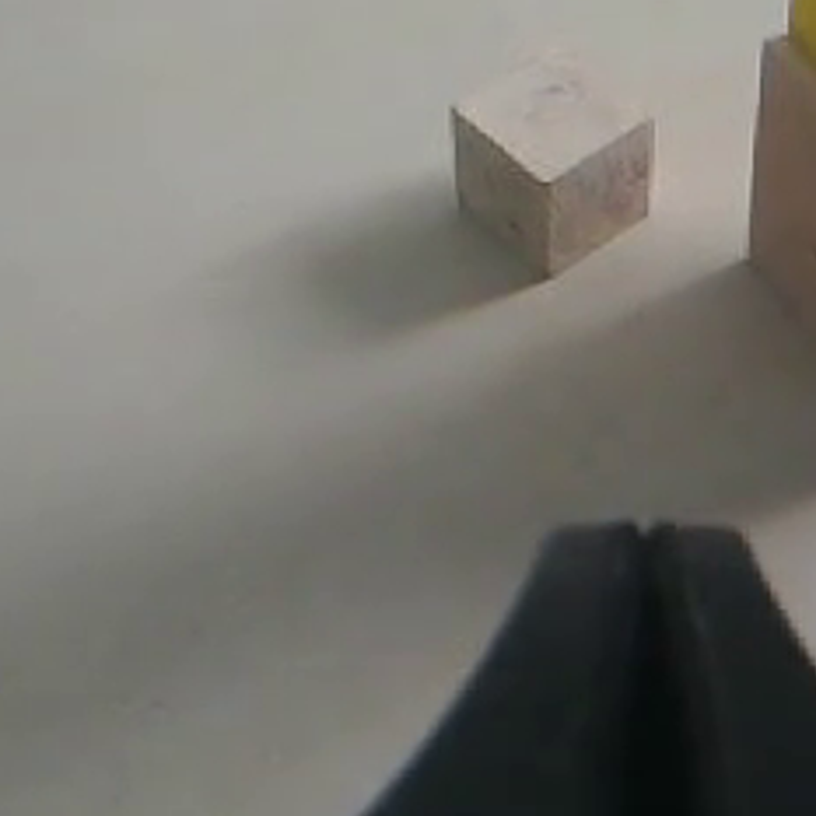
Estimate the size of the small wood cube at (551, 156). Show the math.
Physical size ~ 5.3 cm
Endpoints: (503, 79), (605, 242)
Size in pixels = sqrt((605 - 503)**2 + (242 - 79)**2) = 192 px
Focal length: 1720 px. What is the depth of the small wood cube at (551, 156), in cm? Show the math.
Distance from the camera = focal length * physical size / size in pixels = 1720 * 5.3 / 192 = 47.5 cm
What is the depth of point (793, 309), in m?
0.462
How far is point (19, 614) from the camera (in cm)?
40.0
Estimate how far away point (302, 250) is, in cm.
48.0
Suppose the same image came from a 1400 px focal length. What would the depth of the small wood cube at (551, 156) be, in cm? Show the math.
Distance from the camera = focal length * physical size / size in pixels = 1400 * 5.3 / 192 = 38.6 cm
